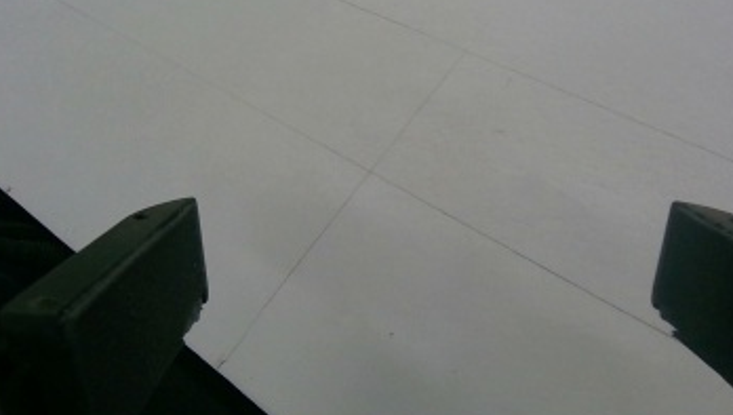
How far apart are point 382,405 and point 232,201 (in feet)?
0.379

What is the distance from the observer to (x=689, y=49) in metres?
0.233

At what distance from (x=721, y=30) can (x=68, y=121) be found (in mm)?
363

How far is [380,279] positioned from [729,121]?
0.184m

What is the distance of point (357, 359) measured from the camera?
0.185m

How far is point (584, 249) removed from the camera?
19.2cm

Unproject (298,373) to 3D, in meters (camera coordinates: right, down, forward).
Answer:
(-0.027, 0.066, 0.185)

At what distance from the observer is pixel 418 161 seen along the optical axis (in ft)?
0.728

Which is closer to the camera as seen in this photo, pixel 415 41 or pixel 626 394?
pixel 626 394

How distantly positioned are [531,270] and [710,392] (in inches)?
2.94

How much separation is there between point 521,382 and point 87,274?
0.156 meters

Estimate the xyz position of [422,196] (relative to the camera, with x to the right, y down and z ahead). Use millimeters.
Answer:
(26, -5, 213)

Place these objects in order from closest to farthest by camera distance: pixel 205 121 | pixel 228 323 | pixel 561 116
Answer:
pixel 228 323 < pixel 561 116 < pixel 205 121

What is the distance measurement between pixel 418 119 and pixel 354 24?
80mm

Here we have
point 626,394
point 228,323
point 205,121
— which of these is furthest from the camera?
point 205,121

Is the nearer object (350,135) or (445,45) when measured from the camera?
(350,135)

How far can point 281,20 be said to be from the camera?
0.278 meters

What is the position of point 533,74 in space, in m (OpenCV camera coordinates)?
(0.089, -0.071, 0.237)

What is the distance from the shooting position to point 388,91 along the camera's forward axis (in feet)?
0.797

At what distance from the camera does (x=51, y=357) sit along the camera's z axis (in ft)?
0.194

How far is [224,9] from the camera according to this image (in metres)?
0.287

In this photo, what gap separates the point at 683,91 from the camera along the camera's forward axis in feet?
0.726
